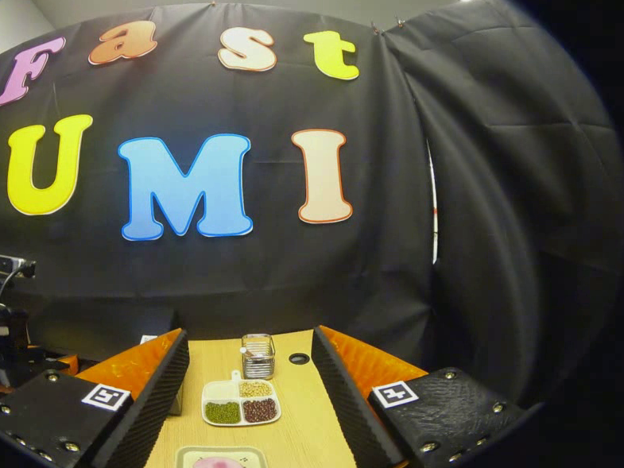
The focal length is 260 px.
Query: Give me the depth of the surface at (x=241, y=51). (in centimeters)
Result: 53.8 centimeters
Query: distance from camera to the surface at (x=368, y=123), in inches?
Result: 28.6 inches
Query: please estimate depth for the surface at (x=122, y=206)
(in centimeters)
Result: 48.5 centimeters
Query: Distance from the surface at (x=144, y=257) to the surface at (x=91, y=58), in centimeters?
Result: 70.6 centimeters
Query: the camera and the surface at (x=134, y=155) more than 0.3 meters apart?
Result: yes
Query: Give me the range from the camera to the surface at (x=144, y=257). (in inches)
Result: 20.8 inches
